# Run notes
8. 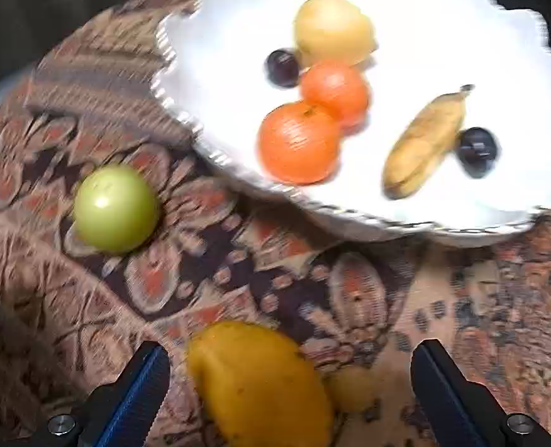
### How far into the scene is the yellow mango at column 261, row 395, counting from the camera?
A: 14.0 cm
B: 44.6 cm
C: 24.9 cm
A

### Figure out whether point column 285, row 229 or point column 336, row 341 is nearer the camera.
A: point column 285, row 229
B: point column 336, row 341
B

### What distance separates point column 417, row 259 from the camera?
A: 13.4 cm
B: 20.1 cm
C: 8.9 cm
B

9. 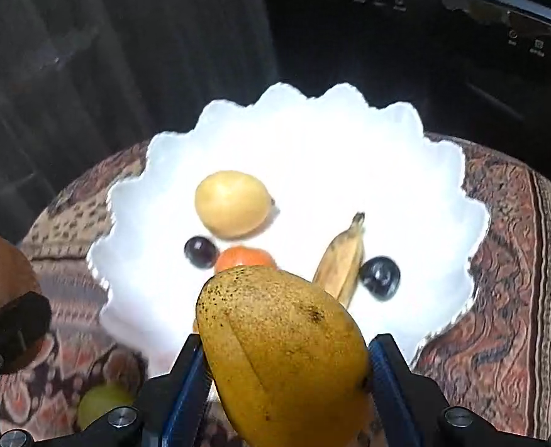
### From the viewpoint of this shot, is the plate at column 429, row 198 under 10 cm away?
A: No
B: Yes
A

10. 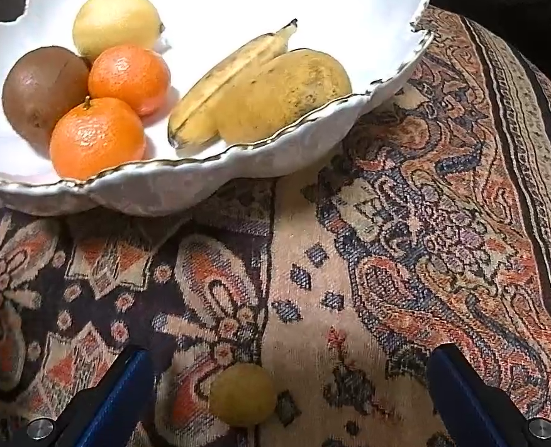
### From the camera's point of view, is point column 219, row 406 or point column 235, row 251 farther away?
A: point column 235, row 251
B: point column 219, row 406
A

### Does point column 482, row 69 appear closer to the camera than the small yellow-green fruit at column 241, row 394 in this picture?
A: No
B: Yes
A

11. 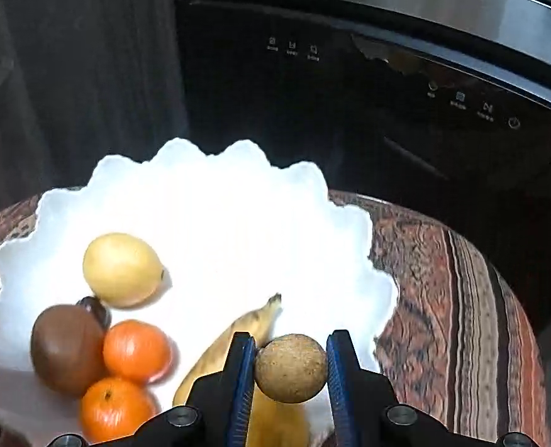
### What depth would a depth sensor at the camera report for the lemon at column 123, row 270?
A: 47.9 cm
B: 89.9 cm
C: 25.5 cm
C

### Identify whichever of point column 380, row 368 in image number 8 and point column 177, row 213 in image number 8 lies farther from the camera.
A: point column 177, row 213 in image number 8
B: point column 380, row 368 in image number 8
A

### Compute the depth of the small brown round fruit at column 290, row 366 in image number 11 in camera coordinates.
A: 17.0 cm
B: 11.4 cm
B

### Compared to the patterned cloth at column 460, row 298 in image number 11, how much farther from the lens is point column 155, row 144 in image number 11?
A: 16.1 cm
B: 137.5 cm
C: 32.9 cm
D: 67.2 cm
C

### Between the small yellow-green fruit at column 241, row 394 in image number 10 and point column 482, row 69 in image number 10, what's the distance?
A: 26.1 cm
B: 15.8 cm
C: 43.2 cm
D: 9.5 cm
A

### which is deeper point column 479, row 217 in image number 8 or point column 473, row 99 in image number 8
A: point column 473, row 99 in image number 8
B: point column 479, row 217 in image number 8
A

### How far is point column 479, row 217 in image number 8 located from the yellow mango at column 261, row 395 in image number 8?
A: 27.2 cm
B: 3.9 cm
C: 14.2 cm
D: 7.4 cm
C

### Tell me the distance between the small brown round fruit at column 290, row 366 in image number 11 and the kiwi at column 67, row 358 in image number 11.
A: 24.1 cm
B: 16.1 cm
B

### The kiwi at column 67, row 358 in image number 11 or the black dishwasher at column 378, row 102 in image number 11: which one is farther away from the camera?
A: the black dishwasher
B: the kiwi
A

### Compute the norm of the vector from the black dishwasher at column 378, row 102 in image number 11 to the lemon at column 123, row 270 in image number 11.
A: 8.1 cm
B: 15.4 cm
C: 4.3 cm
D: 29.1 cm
D

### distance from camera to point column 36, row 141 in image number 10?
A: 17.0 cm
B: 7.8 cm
A

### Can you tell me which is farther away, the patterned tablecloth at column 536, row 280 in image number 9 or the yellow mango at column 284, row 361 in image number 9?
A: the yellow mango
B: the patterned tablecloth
B

